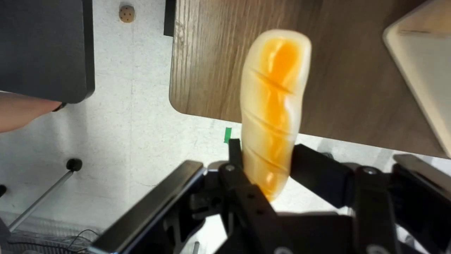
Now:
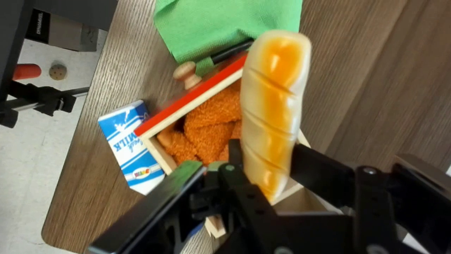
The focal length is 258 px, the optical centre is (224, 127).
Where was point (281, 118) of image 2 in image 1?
moved
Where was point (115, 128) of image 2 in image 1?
out of view
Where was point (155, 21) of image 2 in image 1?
out of view
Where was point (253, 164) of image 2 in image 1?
moved
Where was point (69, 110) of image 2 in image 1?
out of view
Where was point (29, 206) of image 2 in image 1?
[135, 154]
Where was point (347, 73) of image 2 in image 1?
out of view
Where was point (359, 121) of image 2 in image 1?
out of view
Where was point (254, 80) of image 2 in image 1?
moved
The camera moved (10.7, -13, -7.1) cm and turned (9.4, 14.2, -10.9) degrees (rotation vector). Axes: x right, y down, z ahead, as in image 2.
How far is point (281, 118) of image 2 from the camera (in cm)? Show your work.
Same point in image 1: it moved, so can't triangulate
Estimated depth ≈ 13.4 cm
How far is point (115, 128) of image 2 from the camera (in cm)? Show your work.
Same point in image 1: out of view, so can't triangulate
Estimated depth ≈ 24.8 cm
